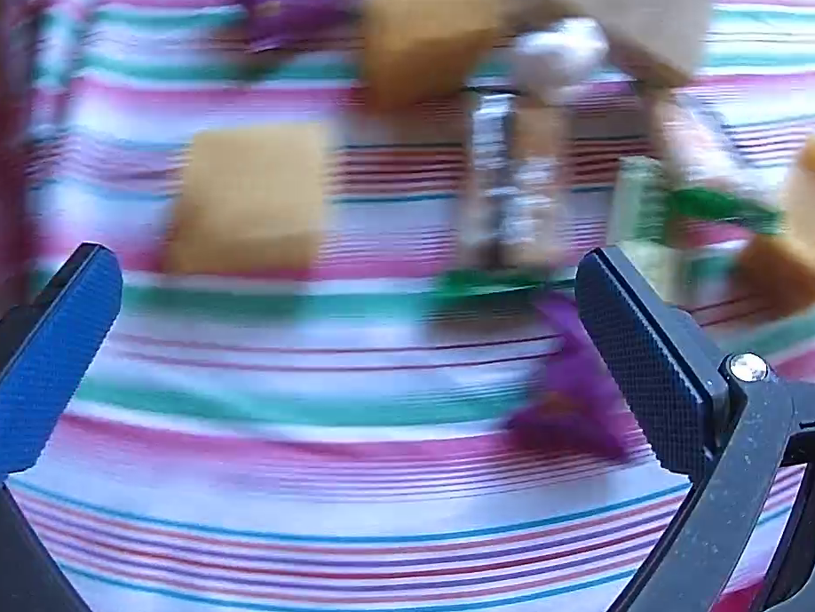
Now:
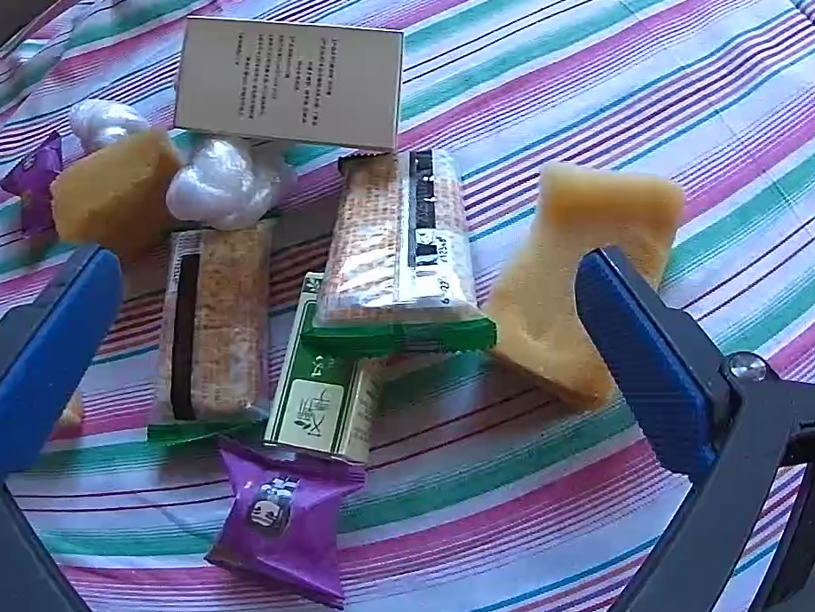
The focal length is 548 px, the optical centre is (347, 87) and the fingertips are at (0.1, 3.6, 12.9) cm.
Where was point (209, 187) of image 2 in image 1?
[579, 55]
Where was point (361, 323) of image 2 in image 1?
[724, 192]
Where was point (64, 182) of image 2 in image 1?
out of view
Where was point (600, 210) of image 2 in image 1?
out of view
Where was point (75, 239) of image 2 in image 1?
[377, 64]
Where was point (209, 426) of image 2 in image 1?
[523, 278]
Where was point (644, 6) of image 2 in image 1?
[813, 62]
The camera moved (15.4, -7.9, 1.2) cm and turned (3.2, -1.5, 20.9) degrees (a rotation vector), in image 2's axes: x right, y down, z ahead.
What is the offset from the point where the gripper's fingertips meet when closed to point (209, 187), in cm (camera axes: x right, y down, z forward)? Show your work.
Match in image 1: (579, 55)
Lens distortion: small
Corrected for the turn = (579, 55) rotated by (-3.2, 1.5, -20.9) degrees = (573, 1)
Shift in x = 573 − 209 = 364 px
Pixels from centre = 573 − 347 = 226 px
Depth = (focal length × move right − pixels from centre × move ahead) ÷ shift = (548 × 15.4 − 226 × 1.2) ÷ 364 = (8439.2 − 271.2) ÷ 364 = 8168 ÷ 364 = 22.4 cm
Right of the camera ≈ -5.8 cm
Down from the camera ≈ 4.2 cm
From the fingertips = (right, down, depth) − fingertips = (-5.8, 4.2, 22.4) − (0.1, 3.6, 12.9) = (-5.9, 0.6, 9.5) cm
Would closing now pinch that exact spot? no
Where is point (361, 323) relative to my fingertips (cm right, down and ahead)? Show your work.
Match in image 1: (724, 192)
Lens distortion: too large to triangulate
Estimated depth ≈ 15.9 cm
Right of the camera ≈ 0.4 cm
Down from the camera ≈ 7.3 cm
From the fingertips = (right, down, depth) − fingertips = (0.4, 7.3, 15.9) − (0.1, 3.6, 12.9) = (0.3, 3.7, 3.0) cm
Would closing now pinch that exact spot? no
